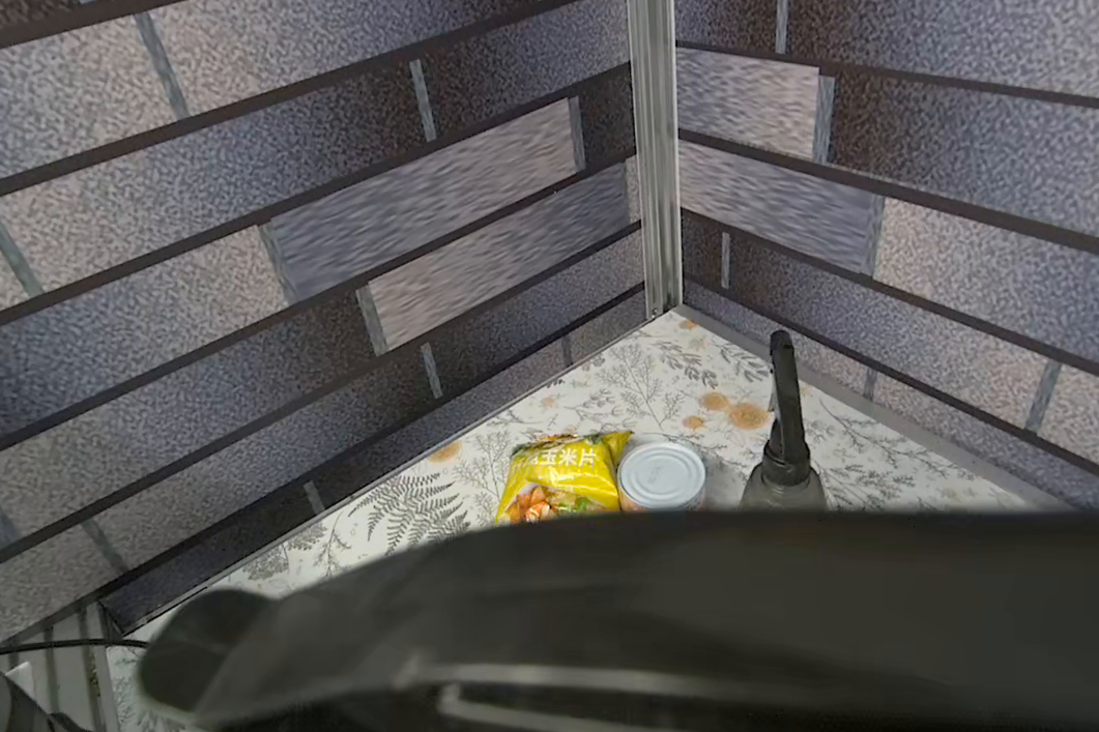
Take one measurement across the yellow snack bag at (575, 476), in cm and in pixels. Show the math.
Physical size ≈ 10.1 cm
Edges: (508, 480), (615, 474)
Size in pixels = √((615 − 508)² + (480 − 474)²) = 107 px
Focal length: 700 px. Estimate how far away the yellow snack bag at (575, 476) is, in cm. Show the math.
Depth = focal length × physical size / size in pixels = 700 × 10.1 / 107 = 66.1 cm
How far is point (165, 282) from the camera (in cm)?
59.0
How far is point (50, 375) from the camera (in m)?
0.567
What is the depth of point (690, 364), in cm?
81.0
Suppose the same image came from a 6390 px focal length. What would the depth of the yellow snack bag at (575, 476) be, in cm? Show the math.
Depth = focal length × physical size / size in pixels = 6390 × 10.1 / 107 = 603.2 cm
